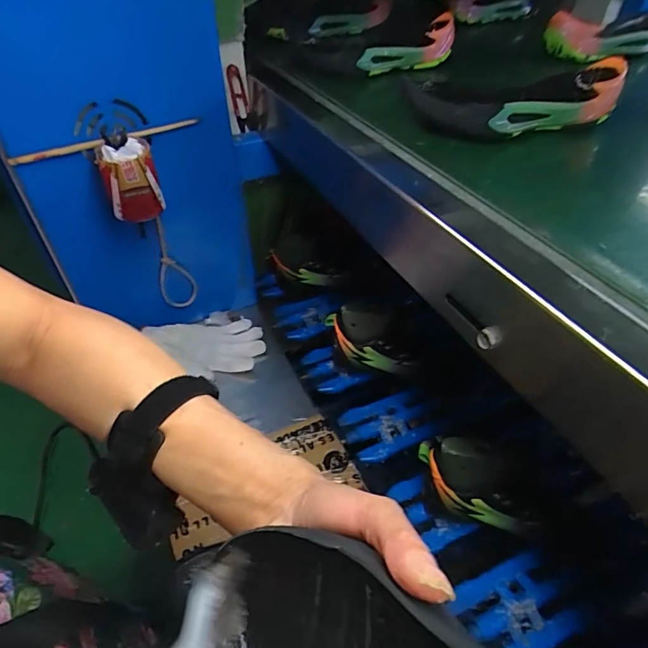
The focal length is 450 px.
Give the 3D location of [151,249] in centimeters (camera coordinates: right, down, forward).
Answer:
(-26.6, -11.5, 70.3)

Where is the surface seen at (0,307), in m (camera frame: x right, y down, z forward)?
(-0.191, -0.009, 0.268)

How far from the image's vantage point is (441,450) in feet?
1.777

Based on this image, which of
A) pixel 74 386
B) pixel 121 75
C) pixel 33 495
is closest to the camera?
pixel 74 386

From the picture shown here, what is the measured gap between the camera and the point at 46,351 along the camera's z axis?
0.293 m

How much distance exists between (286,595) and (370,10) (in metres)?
0.841

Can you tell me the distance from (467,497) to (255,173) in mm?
537

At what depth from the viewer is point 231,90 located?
2.124ft

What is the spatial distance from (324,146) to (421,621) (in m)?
0.449

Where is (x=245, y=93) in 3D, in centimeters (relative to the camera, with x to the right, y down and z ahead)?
(-11.3, -33.1, 65.4)

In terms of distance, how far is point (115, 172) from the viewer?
1.791ft

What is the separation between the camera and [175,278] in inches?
29.33

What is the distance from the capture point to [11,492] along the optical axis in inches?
15.73

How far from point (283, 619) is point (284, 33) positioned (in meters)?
0.832

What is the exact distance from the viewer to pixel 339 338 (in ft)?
2.384

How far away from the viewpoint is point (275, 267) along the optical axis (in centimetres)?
89.9

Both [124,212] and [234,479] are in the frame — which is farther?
[124,212]

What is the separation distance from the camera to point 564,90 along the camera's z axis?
51.7 cm

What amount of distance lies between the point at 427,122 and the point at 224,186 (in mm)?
376

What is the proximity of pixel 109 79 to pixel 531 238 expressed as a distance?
765mm

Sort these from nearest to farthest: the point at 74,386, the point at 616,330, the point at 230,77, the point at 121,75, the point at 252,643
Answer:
1. the point at 252,643
2. the point at 616,330
3. the point at 74,386
4. the point at 230,77
5. the point at 121,75

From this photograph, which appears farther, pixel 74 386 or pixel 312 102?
pixel 312 102

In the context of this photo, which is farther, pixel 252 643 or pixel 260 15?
pixel 260 15
